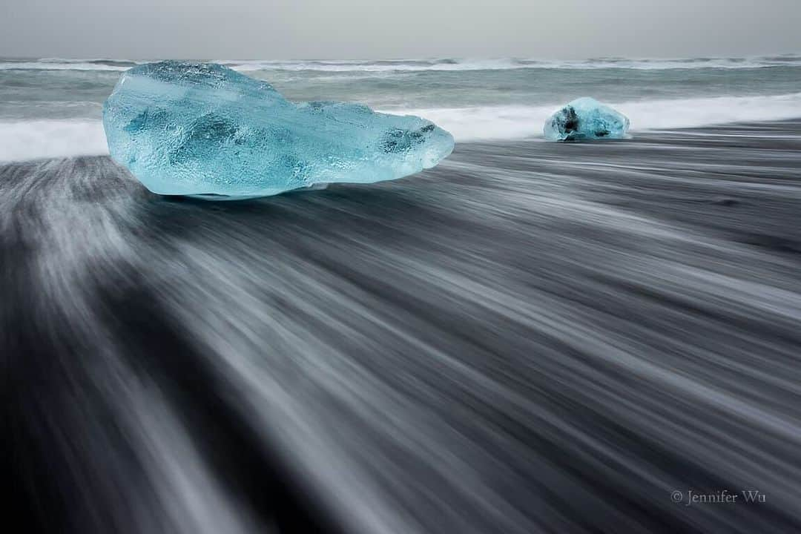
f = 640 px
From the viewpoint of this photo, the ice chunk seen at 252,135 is 6.4 feet away.
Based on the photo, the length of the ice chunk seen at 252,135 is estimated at 3.5 feet.
